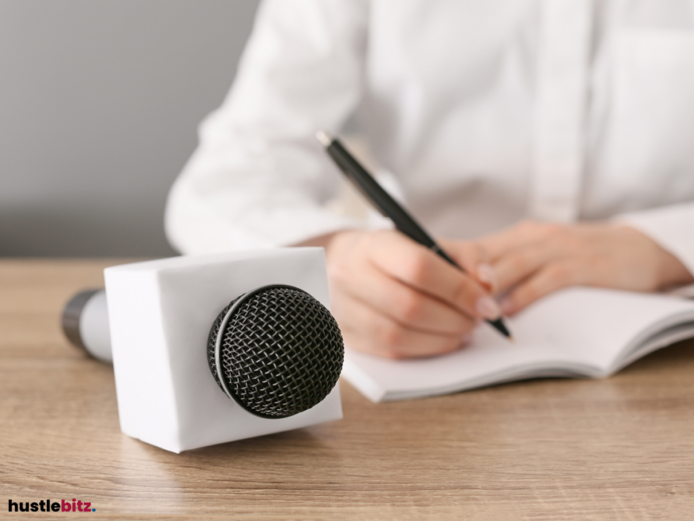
The microphone at column 245, row 346 has a width of 0.04 m.
The white microphone flag cube is at a depth of 0.36 m.
In real life, the black ballpoint pen at column 388, row 206 is about 0.15 m long.
